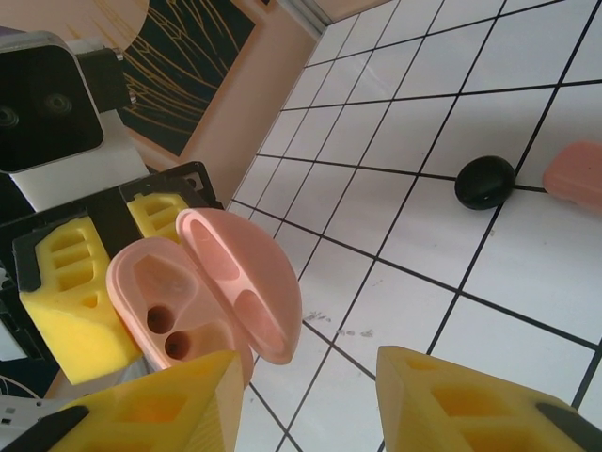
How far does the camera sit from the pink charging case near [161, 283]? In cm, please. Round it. 10
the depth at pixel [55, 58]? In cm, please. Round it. 13
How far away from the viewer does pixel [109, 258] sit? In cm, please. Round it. 12
